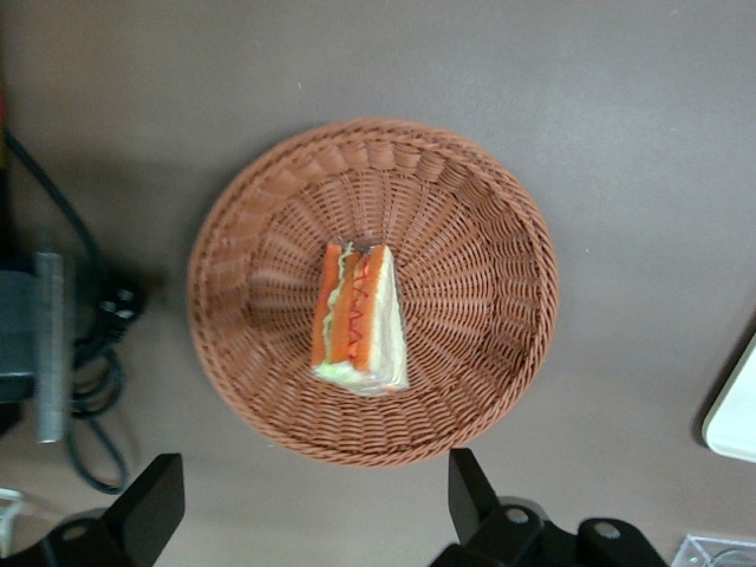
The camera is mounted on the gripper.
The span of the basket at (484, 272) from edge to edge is 288 millimetres.
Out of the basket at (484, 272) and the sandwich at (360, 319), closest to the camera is the sandwich.
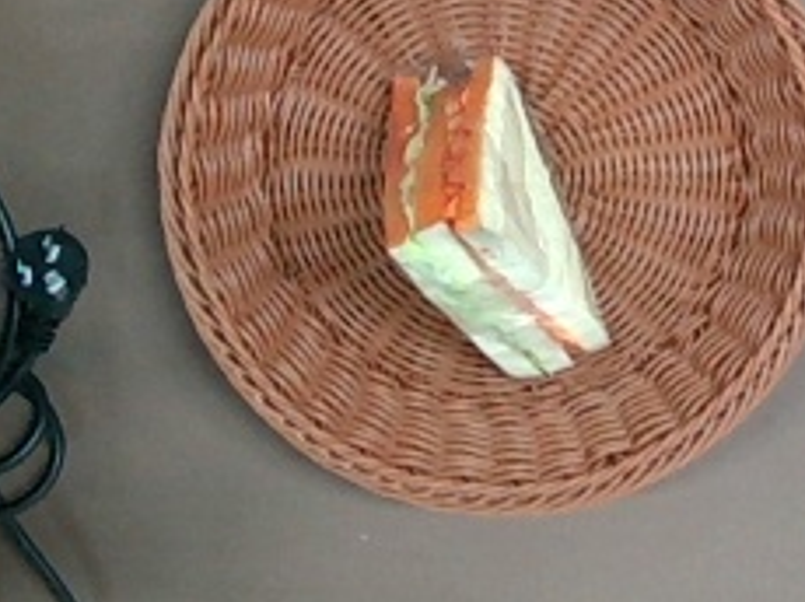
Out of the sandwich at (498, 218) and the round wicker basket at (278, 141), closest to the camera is the sandwich.
